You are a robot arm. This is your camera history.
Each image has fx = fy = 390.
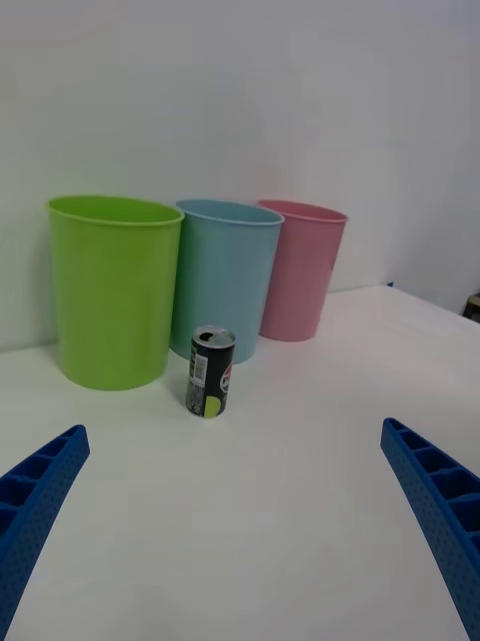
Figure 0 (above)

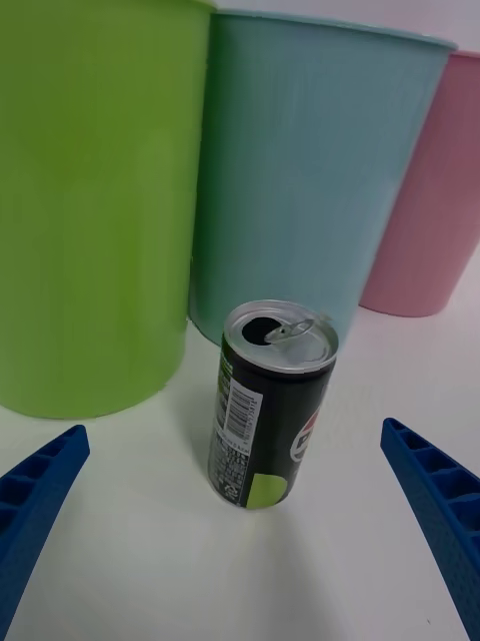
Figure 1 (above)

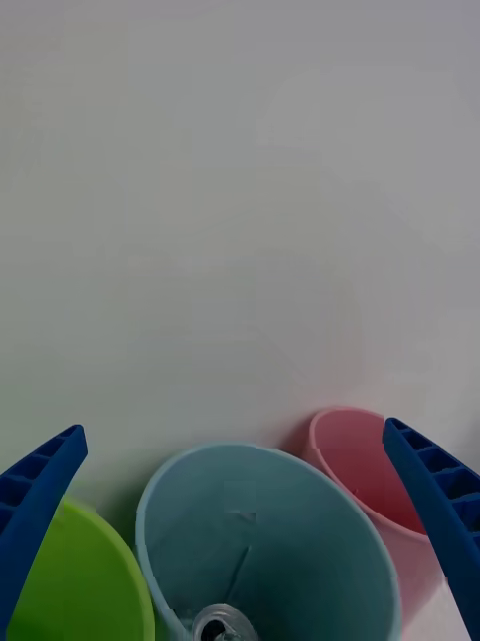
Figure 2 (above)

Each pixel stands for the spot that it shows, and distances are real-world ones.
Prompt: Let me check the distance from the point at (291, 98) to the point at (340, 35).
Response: approx 47 millimetres

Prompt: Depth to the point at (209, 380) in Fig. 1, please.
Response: Estimated at 297 millimetres.

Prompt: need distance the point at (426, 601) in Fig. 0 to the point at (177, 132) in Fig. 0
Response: Roughly 620 millimetres in a straight line.

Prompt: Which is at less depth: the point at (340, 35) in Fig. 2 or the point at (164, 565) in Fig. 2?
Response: Going with the point at (340, 35) in Fig. 2.

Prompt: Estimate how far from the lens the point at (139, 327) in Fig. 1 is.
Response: Roughly 234 millimetres.

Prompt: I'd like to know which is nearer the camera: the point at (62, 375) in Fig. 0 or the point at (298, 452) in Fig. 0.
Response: It looks like the point at (298, 452) in Fig. 0 is nearer.

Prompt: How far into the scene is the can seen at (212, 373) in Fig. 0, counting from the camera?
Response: I'd estimate 459 millimetres.

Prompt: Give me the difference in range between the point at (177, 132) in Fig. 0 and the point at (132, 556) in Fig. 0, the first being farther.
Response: The point at (177, 132) in Fig. 0 is farther by 267 millimetres.

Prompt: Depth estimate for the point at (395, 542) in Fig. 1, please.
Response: It's about 203 millimetres away.

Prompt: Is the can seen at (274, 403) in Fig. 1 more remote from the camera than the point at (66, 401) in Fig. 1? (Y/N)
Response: N

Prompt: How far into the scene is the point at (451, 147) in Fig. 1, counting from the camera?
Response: It's 311 millimetres away.

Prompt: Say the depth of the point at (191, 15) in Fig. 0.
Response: Depth: 522 millimetres.

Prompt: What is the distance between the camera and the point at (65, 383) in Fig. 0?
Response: About 516 millimetres.

